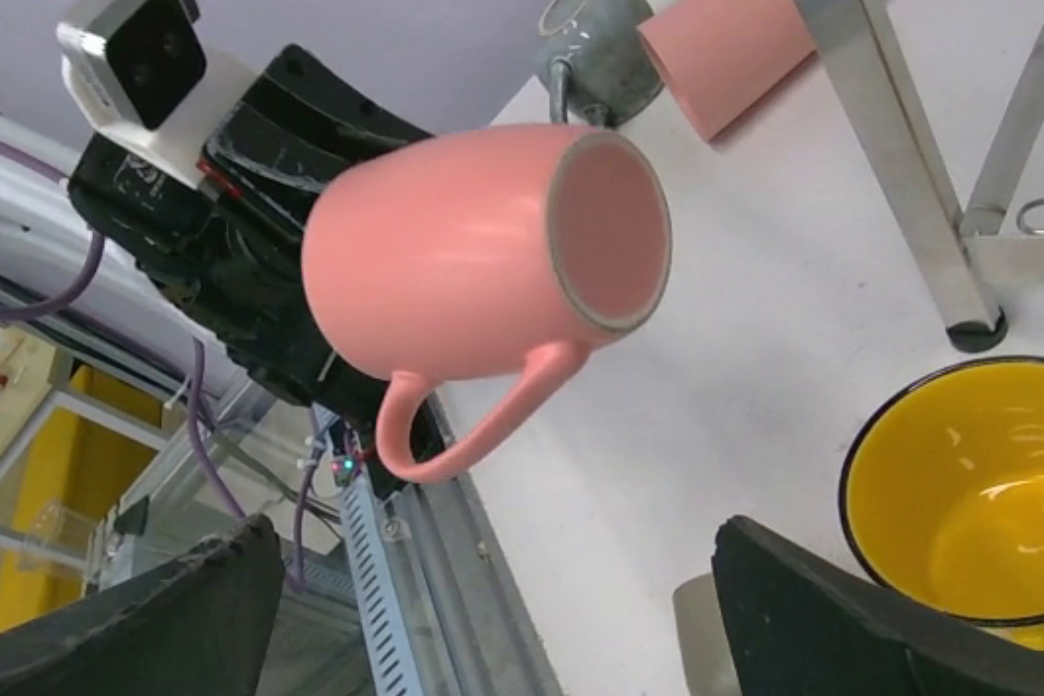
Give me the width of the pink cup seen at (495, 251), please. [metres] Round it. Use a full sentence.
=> The physical width of the pink cup seen at (495, 251) comes out to 0.12 metres.
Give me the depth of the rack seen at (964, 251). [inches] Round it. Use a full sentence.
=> The rack seen at (964, 251) is at a depth of 11 inches.
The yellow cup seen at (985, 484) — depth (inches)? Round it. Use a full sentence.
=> The yellow cup seen at (985, 484) has a depth from the camera of 12 inches.
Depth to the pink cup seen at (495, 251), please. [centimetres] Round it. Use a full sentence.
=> Relative to the camera, the pink cup seen at (495, 251) sits at a depth of 21 centimetres.
